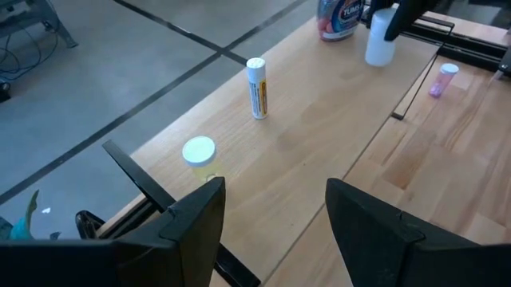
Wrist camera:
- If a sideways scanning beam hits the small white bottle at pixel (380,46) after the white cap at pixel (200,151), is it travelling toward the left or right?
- right
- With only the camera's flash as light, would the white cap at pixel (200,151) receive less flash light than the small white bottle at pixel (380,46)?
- no
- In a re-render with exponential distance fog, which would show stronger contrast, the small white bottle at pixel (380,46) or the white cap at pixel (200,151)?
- the white cap
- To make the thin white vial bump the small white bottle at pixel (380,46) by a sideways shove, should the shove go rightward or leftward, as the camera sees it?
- rightward
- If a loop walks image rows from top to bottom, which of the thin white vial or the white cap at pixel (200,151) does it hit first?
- the thin white vial
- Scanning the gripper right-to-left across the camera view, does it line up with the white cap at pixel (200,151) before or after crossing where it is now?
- after
